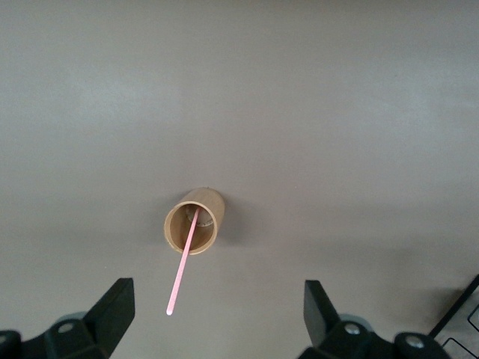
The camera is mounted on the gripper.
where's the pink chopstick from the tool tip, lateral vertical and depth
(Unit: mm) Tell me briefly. The pink chopstick is 71 millimeters left, 101 millimeters down and 192 millimeters forward.
